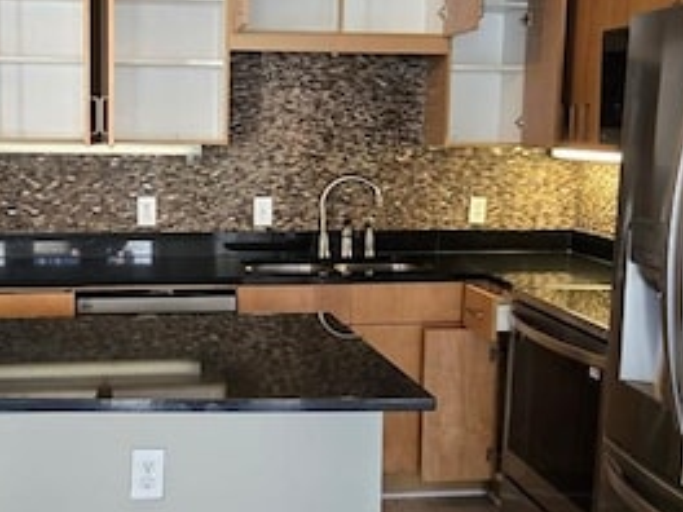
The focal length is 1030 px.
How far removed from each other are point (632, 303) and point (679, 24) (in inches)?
25.4

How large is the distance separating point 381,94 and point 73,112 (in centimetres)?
132

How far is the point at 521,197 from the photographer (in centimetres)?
467

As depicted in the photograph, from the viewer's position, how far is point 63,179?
4.25 m

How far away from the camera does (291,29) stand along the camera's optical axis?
4290 mm

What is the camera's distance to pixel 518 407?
3.66m

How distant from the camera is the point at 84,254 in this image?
4.29 metres

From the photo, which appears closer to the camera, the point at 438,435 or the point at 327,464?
the point at 327,464

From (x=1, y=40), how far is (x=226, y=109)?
0.94 m

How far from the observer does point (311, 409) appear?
88.9 inches

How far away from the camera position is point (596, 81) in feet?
12.7

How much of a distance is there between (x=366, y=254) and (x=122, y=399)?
2.41 meters

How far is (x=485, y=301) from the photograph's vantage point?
389 centimetres

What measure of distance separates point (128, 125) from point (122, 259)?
570 millimetres

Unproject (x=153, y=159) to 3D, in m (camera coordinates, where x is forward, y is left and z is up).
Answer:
(4.34, 0.80, 0.41)

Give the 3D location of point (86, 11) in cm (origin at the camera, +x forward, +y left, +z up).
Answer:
(380, 96, 92)

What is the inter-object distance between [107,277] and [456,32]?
1.65 meters

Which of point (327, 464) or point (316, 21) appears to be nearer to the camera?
point (327, 464)

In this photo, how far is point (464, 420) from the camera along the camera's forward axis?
4.05 m

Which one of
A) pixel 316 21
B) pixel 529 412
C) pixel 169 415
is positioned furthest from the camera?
pixel 316 21

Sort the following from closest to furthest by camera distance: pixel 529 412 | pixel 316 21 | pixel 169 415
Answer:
pixel 169 415, pixel 529 412, pixel 316 21

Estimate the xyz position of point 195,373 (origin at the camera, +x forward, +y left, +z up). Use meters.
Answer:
(2.35, 0.34, -0.27)

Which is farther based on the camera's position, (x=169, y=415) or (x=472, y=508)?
(x=472, y=508)
